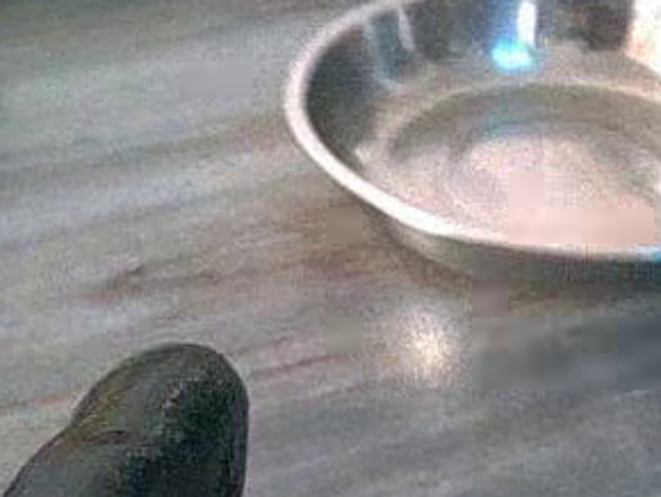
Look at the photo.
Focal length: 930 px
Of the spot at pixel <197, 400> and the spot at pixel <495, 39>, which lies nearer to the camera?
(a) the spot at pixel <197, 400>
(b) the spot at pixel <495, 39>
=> (a) the spot at pixel <197, 400>
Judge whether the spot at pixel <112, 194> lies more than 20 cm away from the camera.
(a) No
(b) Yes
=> (b) Yes
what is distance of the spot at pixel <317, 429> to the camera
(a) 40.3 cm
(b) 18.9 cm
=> (b) 18.9 cm
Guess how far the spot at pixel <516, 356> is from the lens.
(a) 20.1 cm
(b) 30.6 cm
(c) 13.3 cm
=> (a) 20.1 cm
